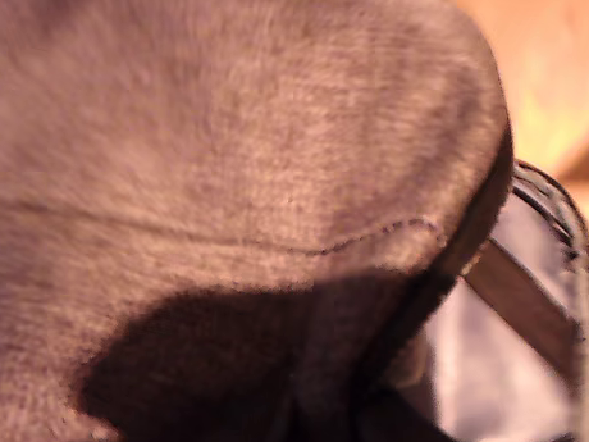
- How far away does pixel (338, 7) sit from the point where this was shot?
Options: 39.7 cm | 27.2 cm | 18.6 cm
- 18.6 cm
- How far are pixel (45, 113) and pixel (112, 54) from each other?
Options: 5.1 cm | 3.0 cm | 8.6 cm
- 3.0 cm
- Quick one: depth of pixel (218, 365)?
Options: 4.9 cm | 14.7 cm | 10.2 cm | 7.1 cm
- 14.7 cm
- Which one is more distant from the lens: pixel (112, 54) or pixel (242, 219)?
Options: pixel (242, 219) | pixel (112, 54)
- pixel (112, 54)
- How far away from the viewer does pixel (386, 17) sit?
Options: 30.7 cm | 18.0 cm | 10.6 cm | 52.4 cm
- 18.0 cm
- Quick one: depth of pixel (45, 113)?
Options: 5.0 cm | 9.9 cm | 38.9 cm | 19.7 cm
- 19.7 cm
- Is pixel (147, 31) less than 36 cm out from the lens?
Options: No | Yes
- Yes
